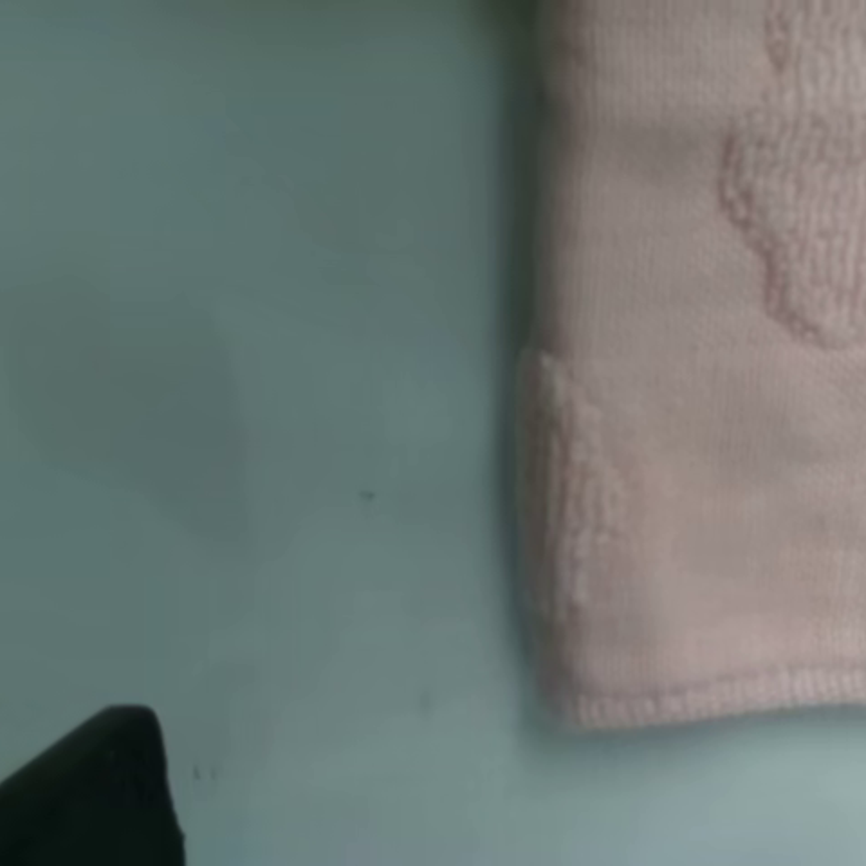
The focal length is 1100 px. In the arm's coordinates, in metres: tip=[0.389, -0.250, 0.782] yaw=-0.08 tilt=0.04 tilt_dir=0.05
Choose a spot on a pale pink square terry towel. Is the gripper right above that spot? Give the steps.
Pale pink square terry towel: pixel (834, 365)
Spot straight below the gripper: (577, 572)
Offset right in the picture ≈ 0.034 m
Offset up in the picture ≈ 0.027 m
Picture right, in the arm's axes = (cos(yaw), sin(yaw)) = (cos(-0.08), sin(-0.08)) = (0.997, -0.080)
Picture up, in the arm's axes = (-sin(yaw), cos(yaw)) = (0.080, 0.997)
Move = offset right * picture right + offset up * picture up = 0.034 * (0.997, -0.080) + 0.027 * (0.080, 0.997) = (0.036, 0.024) m
Target = tip + move = (0.389, -0.250) + (0.036, 0.024) = (0.425, -0.226) m
Length of the move = sqrt(0.036^2 + 0.024^2) = 0.043 m
Lined up (within 0.02 m)? 0.043 >= 0.02, so no
